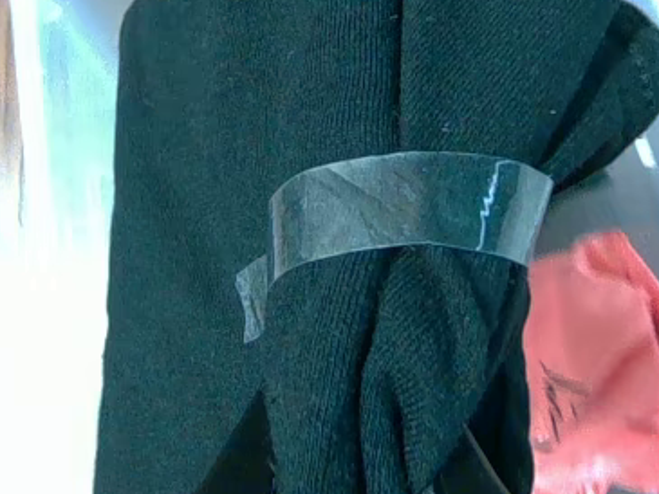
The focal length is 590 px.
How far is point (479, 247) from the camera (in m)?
0.082
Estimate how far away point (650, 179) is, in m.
0.383
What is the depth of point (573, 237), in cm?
36.1
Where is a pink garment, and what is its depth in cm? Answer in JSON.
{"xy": [623, 401], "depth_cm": 27.3}
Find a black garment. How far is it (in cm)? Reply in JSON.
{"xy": [374, 20], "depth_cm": 9.2}
